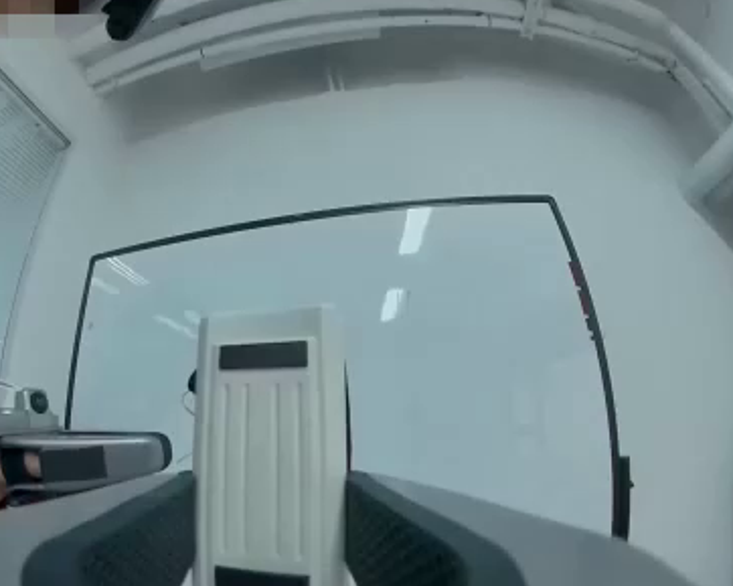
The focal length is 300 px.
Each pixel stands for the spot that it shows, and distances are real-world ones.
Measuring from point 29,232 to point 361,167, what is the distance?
49.04 inches

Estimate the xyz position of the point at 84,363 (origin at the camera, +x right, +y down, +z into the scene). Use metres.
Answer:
(-0.671, 0.164, 0.518)

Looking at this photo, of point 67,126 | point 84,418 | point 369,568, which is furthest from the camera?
point 67,126

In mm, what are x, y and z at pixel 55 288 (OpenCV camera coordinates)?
(-1110, -46, 744)

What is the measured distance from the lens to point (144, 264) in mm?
628

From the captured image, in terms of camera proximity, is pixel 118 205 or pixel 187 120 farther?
pixel 187 120

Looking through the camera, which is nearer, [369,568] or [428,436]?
[369,568]

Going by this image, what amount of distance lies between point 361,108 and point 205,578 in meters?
1.480

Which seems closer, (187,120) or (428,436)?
(428,436)

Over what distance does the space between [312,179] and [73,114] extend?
109.9 cm

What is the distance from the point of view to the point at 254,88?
1329mm

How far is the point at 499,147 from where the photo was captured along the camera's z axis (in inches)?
47.27

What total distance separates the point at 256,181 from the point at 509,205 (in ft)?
2.801

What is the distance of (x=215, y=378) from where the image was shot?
0.101 metres

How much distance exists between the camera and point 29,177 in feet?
2.111

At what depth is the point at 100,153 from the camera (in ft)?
3.303

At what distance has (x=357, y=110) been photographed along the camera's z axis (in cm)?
124.8

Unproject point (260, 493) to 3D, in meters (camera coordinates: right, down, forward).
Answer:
(-0.034, 0.072, 0.091)

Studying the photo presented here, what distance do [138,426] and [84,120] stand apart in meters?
1.378

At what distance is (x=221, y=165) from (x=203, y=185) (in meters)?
0.119

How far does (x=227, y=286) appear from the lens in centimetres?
61.2

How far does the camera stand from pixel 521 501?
496mm

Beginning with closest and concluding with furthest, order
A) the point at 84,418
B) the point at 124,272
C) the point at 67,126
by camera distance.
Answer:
the point at 84,418 < the point at 124,272 < the point at 67,126
